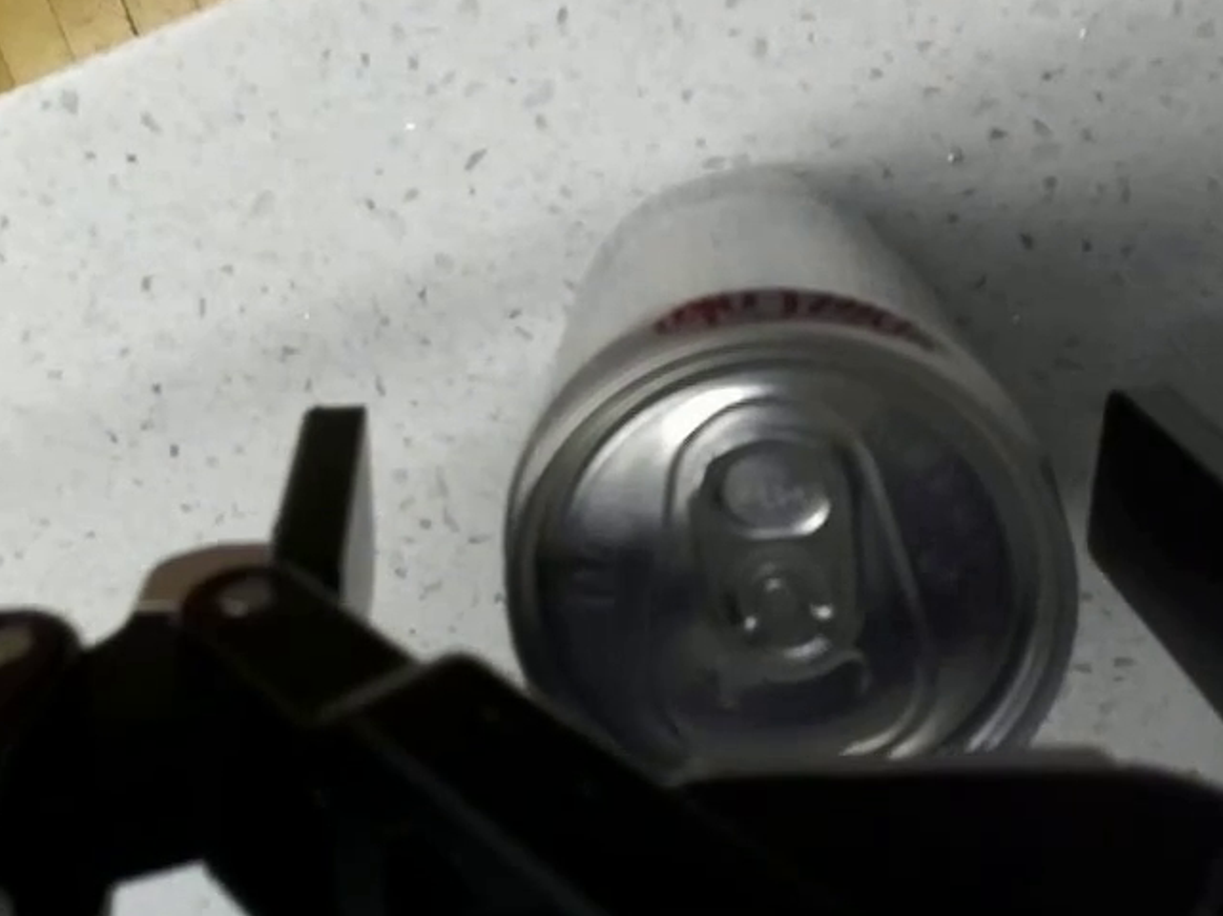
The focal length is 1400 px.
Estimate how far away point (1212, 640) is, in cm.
13.8
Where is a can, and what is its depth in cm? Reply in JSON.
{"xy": [788, 539], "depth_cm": 13.4}
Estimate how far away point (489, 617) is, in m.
0.252
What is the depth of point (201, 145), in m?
0.238
